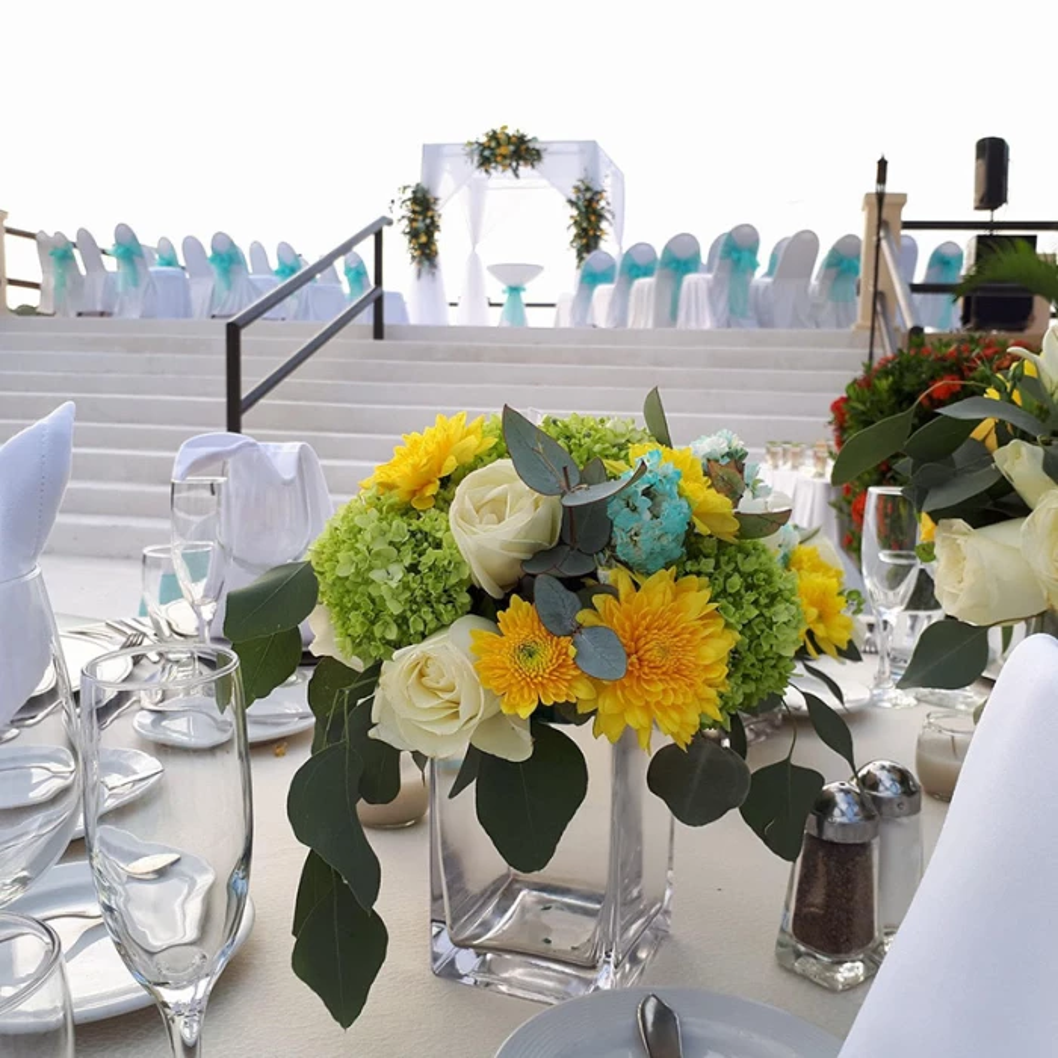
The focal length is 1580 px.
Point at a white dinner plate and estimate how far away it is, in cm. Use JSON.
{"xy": [696, 1028], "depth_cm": 78.5}
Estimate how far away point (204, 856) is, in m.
0.686
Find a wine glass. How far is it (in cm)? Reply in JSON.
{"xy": [889, 578], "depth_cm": 129.8}
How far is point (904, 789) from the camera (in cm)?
88.8
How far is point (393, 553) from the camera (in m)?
0.774
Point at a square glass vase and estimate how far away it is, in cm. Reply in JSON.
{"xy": [559, 898], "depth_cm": 87.5}
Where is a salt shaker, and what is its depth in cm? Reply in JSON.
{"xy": [833, 892], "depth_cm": 86.9}
